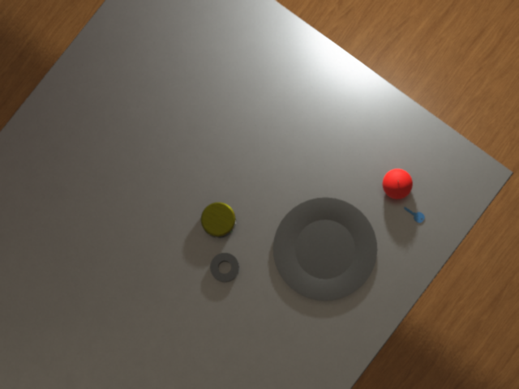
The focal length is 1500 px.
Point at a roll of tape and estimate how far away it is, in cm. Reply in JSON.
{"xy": [219, 261], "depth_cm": 364.3}
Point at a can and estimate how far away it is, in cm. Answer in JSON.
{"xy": [218, 220], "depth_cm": 364.4}
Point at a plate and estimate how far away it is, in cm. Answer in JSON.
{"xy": [324, 249], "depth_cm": 364.9}
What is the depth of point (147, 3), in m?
3.781
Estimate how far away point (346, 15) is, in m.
4.571
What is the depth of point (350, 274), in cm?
363.1
